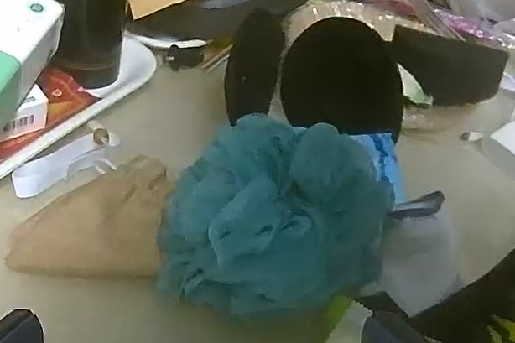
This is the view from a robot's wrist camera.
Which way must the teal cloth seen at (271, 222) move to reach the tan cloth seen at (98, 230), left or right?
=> Left.
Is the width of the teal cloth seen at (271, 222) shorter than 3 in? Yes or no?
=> No.
